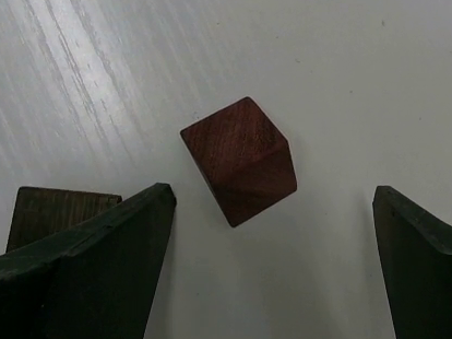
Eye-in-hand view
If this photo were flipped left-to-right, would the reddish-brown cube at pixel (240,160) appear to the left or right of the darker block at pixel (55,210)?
left
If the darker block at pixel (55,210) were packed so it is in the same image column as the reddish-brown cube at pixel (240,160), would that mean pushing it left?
no
